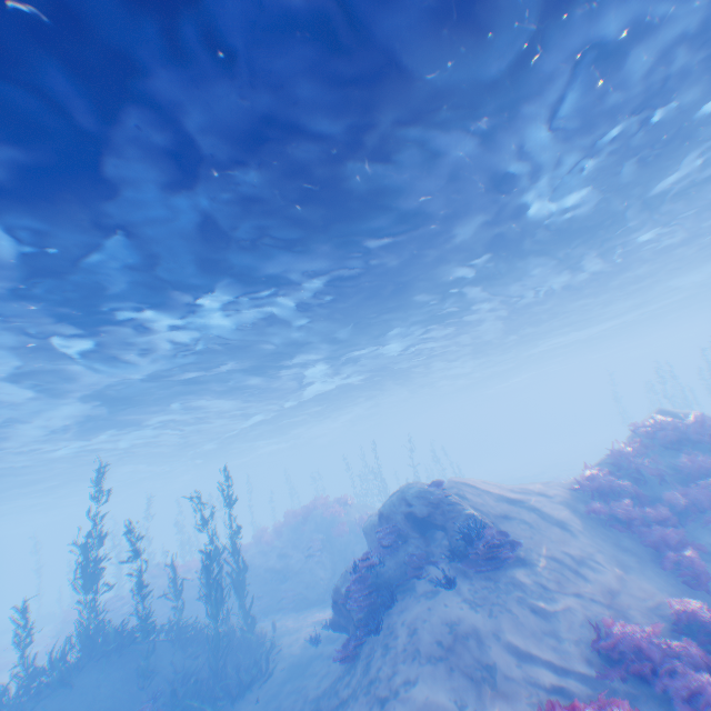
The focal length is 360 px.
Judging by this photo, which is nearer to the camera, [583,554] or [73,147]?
[73,147]

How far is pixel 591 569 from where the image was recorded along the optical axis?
371 inches

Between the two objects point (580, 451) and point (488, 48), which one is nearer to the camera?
point (488, 48)

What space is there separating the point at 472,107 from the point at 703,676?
12010mm

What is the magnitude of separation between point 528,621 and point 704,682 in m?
2.95

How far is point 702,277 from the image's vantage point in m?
29.3

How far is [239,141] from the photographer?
7379 mm

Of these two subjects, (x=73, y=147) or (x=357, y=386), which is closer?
(x=73, y=147)

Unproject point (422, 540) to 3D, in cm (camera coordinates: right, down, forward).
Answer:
(215, 591, 1136)

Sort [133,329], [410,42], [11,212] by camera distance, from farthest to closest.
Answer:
[133,329] > [11,212] > [410,42]

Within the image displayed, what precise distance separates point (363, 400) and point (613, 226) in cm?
2871

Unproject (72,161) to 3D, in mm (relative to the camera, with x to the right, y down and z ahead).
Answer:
(-5437, -3728, 6836)

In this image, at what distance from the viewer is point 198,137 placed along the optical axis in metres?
7.06

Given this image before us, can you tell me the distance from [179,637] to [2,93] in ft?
53.5

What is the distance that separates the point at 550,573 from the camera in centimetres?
937

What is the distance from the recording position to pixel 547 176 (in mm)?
11234

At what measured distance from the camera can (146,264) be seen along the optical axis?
1005cm

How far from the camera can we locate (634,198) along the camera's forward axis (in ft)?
46.2

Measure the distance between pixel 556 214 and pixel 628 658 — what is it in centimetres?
1333

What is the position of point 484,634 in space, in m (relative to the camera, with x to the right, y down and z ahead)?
(2.92, 6.31, 8.03)

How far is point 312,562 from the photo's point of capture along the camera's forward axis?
20.1m

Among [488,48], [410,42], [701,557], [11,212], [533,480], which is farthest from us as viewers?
[533,480]

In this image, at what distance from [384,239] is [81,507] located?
257 ft
